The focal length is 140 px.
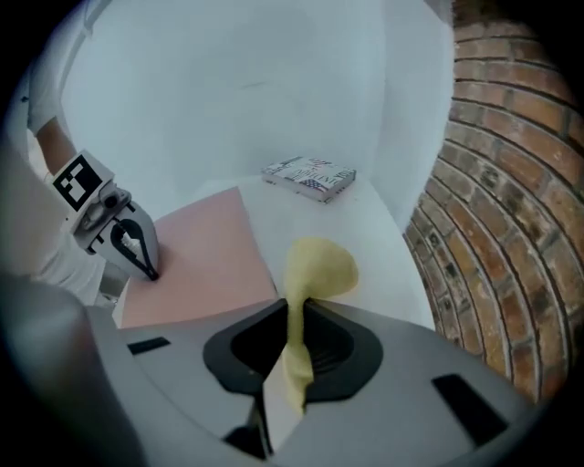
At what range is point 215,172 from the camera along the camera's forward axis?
570 millimetres

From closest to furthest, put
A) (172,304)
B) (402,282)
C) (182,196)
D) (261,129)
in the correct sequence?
(172,304), (402,282), (261,129), (182,196)

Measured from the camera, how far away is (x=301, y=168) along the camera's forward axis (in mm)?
383

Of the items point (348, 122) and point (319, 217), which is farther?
point (348, 122)

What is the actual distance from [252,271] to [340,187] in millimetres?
296

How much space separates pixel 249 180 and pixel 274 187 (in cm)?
12.0

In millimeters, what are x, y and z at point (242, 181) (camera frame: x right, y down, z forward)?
(-176, -174, 444)

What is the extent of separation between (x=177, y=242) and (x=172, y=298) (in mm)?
96

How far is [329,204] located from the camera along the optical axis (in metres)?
0.31

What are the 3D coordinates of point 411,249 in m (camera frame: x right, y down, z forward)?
(0.445, 0.065, 0.429)

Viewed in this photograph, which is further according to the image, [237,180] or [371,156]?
[237,180]

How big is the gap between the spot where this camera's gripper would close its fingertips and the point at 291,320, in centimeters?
1.9

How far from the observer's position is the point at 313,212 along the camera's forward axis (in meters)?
0.30

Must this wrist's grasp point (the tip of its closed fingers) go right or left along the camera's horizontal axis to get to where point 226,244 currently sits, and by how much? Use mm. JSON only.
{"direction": "left", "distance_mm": 80}

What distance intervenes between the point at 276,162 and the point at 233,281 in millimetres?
420

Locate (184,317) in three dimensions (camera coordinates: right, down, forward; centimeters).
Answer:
(-11.0, 8.6, 10.5)

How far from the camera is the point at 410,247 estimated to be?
17.11 inches

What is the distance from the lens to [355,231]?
24.7cm

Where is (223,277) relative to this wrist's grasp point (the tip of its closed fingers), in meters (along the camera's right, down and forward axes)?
(-0.069, -0.004, 0.030)

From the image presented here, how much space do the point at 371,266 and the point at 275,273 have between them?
14.9 cm

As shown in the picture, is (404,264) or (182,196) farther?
(182,196)

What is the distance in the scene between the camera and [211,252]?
16.1 centimetres

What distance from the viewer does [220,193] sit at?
0.893 feet

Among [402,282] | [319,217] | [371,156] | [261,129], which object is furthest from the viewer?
[261,129]

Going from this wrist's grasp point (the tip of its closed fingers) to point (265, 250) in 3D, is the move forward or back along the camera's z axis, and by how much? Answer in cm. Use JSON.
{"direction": "forward", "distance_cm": 12.8}

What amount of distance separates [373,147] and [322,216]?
10.72 inches

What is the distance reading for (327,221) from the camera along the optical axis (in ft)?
0.89
